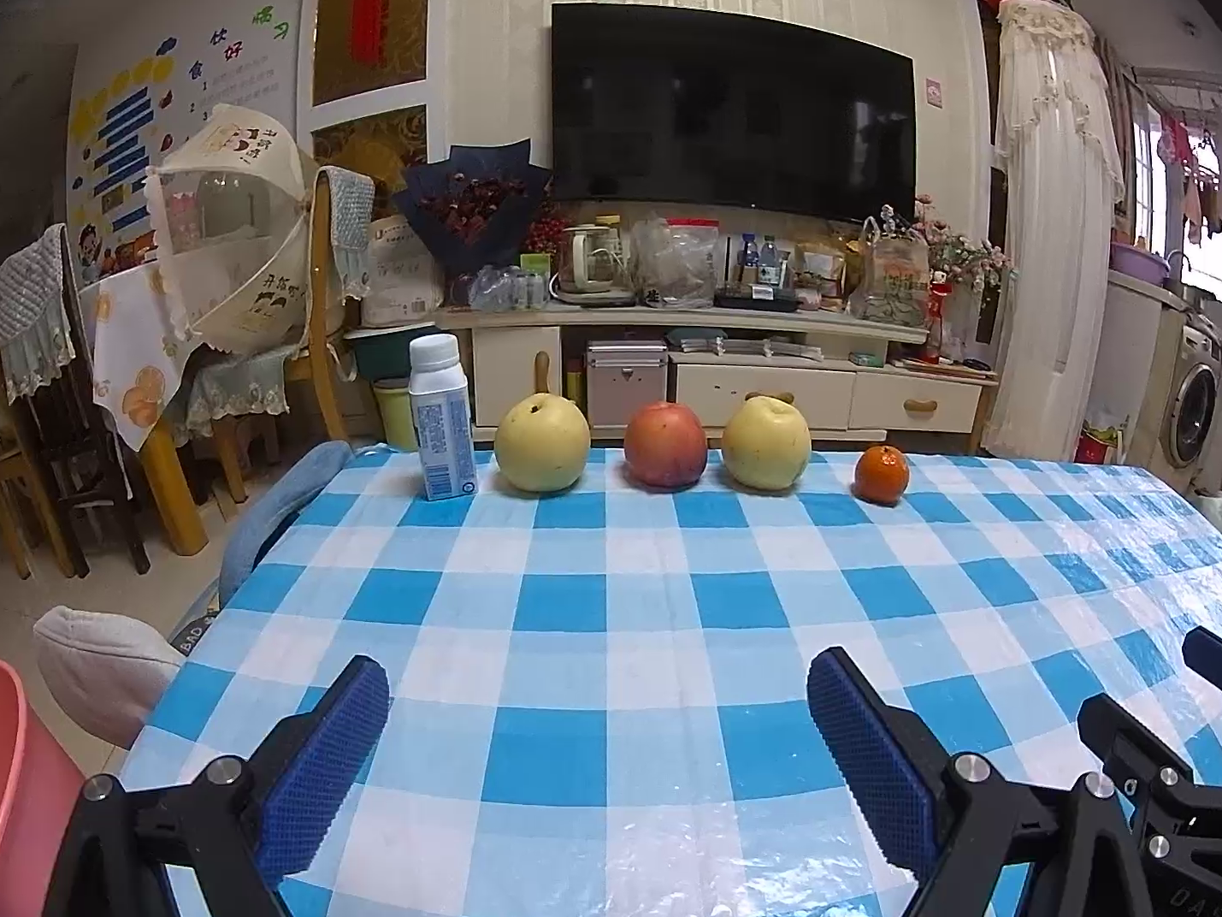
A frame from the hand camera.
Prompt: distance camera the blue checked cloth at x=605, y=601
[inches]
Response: 12.7 inches

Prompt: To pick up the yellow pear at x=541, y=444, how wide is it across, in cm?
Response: 7.8 centimetres

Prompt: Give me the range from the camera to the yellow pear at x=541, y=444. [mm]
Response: 415 millimetres

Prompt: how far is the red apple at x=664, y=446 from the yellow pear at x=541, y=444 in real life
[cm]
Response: 9.9 centimetres

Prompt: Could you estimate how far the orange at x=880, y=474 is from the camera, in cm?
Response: 41.1 centimetres

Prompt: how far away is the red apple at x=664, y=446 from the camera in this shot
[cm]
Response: 42.2 centimetres

